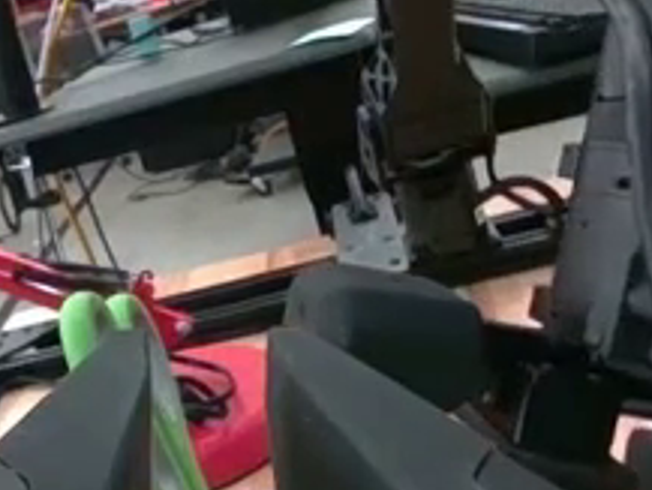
Q: Can you tell if the spot at pixel x=49, y=142 is more than 0.5 m away from the camera? Answer yes or no.
A: Yes
Q: Which one is less deep in the scene, the spot at pixel x=374, y=196 or the spot at pixel x=341, y=172?
A: The spot at pixel x=374, y=196
Q: Which has the larger distance to the camera, the spot at pixel x=458, y=287 or the spot at pixel x=130, y=440?
A: The spot at pixel x=458, y=287
Q: Say which is more distant from the camera: the spot at pixel x=404, y=458 or the spot at pixel x=292, y=257.
A: The spot at pixel x=292, y=257
Q: Can you measure the spot at pixel x=49, y=142 to the spot at pixel x=292, y=257, in m?
A: Approx. 0.399 m
Q: What's the as-the-crow-flies distance from the spot at pixel x=341, y=172 to the spot at pixel x=458, y=287, in m?
A: Approx. 0.398 m
